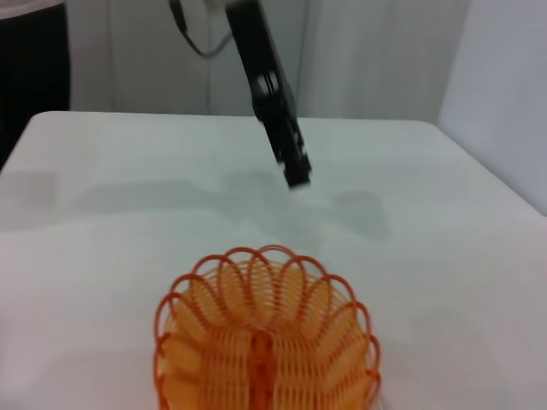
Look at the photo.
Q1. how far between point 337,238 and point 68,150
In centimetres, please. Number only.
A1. 34.0

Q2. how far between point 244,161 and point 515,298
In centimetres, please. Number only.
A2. 34.5

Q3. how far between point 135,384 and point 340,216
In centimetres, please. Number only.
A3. 29.4

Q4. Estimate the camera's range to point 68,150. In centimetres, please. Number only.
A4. 62.3

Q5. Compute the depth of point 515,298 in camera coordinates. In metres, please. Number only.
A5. 0.474

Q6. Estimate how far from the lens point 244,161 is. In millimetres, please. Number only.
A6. 653

